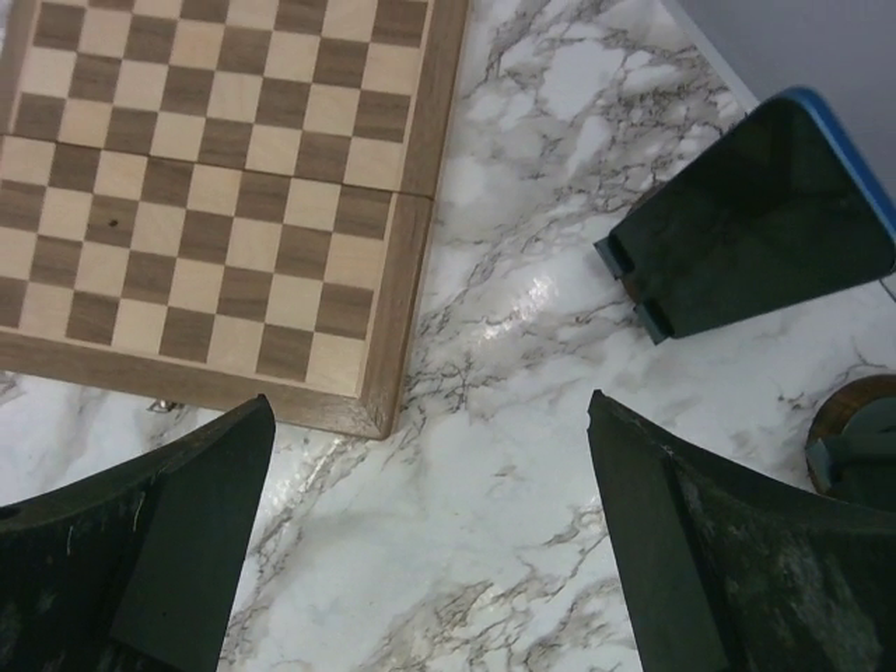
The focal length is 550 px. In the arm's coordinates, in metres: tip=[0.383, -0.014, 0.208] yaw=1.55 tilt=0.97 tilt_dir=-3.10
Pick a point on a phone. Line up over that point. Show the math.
Phone: at (779, 220)
Where the gripper would land: (470, 402)
Offset right in the picture ≈ 0.123 m
Offset up in the picture ≈ 0.067 m
Picture right, in the arm's axes = (cos(yaw), sin(yaw)) = (cos(1.55), sin(1.55)) = (0.021, 1.000)
Picture up, in the arm's axes = (-sin(yaw), cos(yaw)) = (-1.000, 0.021)
Move = offset right × picture right + offset up × picture up = 0.123 × (0.021, 1.000) + 0.067 × (-1.000, 0.021) = (-0.064, 0.124) m
Goal = tip + move = (0.383, -0.014) + (-0.064, 0.124) = (0.319, 0.110) m
Length of the move = √((-0.064)² + 0.124²) = 0.140 m
Lined up to begin with (within 0.02 m)? 0.140 ≥ 0.02, so no
